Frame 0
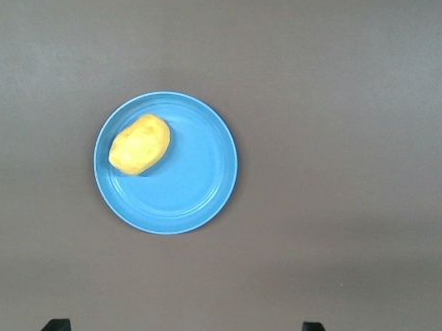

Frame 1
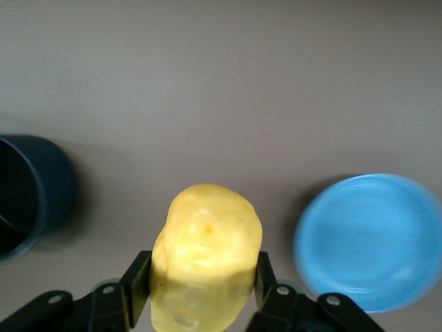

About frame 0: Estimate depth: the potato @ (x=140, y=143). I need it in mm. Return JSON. {"result_mm": 512}
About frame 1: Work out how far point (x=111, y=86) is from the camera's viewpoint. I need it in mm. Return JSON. {"result_mm": 393}
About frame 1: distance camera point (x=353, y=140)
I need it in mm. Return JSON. {"result_mm": 379}
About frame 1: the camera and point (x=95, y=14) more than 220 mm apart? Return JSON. {"result": true}
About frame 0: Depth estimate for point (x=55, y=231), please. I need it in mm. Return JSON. {"result_mm": 573}
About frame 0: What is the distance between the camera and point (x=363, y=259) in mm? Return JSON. {"result_mm": 585}
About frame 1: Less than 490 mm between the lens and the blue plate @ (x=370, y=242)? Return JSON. {"result": true}
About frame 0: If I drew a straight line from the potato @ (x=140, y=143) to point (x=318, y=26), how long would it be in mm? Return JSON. {"result_mm": 294}
